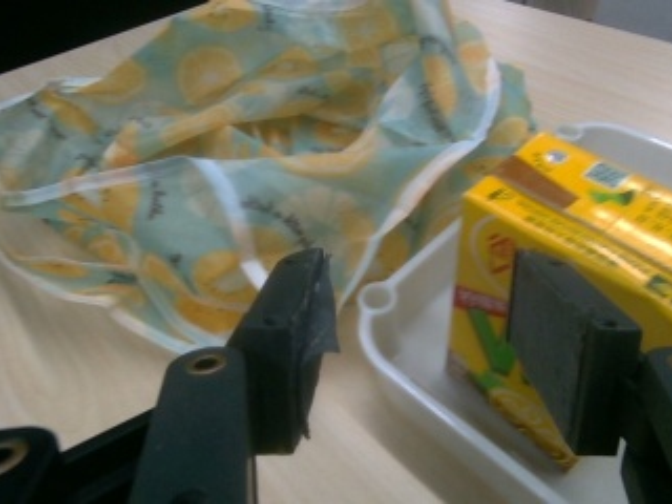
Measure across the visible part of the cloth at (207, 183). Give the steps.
Real span: about 26.2 cm
Edges: (15, 270), (490, 56)
Span in pixels = sqrt((490 - 15)^2 + (270 - 56)^2) = 521 px
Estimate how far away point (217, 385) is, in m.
0.063
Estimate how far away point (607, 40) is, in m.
0.432
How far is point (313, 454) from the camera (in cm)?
19.0
